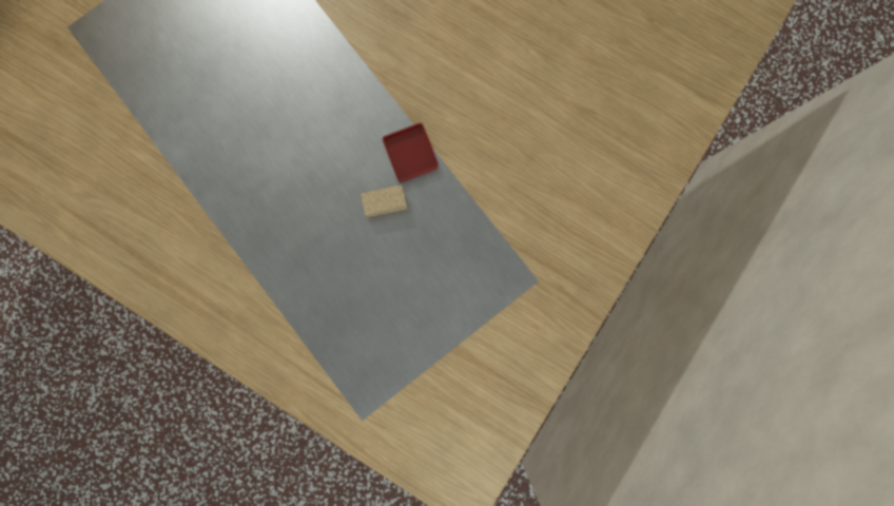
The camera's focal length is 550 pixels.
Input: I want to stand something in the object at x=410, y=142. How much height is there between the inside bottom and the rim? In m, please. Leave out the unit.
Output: 0.010
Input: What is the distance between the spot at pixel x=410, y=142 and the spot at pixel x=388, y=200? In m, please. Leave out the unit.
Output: 0.089
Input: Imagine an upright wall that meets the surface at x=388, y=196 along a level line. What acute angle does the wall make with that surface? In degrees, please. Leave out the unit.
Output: 90
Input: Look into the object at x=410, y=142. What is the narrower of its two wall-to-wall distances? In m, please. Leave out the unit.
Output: 0.054
